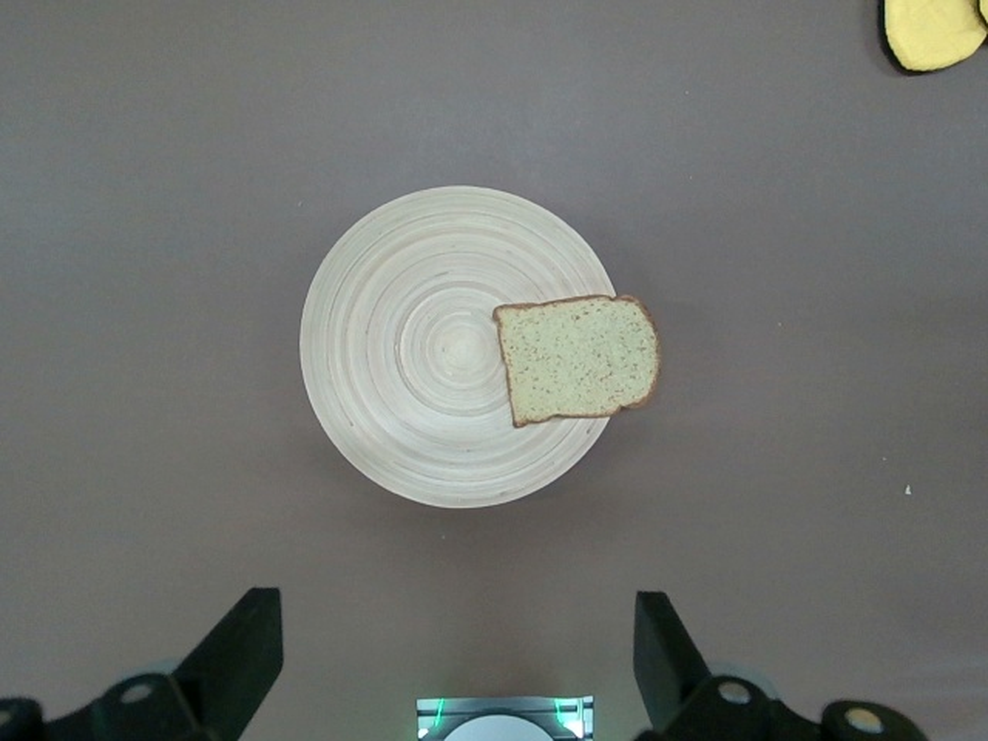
the plate @ 403,369 in-plane gripper correction (millimeters) = left by 82, up by 33
required lateral move for the bread @ 581,355 = right
the bread @ 581,355 vertical misalignment, end effector frame (millimeters) = up by 48
fingertips to the plate @ 403,369 along approach axis (millimeters) = 420
fingers to the bread @ 581,355 forward along the gripper's axis (millimeters) = 378
